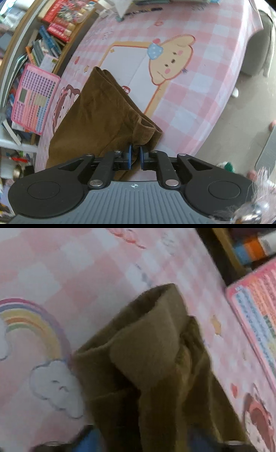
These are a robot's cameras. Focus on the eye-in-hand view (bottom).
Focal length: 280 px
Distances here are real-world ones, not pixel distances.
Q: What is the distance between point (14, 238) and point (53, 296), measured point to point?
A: Roughly 5.2 cm.
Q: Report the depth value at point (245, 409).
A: I'd estimate 41.9 cm.
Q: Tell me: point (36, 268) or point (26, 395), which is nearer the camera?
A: Point (26, 395) sits closer.
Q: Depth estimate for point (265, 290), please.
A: Close to 49.8 cm.
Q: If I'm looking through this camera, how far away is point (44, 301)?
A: 18.7 cm.
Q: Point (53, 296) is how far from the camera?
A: 19.4 cm.
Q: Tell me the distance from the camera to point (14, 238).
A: Around 18.0 cm.
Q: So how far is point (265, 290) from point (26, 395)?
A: roughly 47.8 cm
